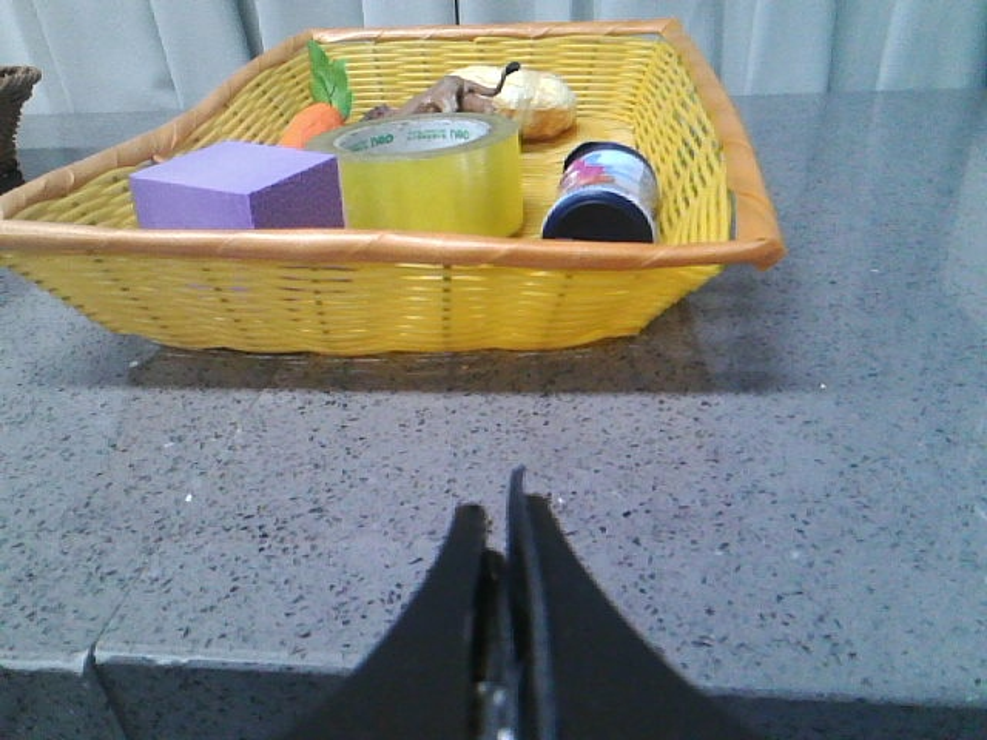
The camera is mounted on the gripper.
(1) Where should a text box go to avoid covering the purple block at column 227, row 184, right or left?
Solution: Right
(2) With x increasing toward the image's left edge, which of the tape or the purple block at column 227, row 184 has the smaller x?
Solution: The tape
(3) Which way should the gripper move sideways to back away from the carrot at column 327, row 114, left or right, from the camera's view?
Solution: Right
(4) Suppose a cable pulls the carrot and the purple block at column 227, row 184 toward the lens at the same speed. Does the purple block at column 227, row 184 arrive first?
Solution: Yes
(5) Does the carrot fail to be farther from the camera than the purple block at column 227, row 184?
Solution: No
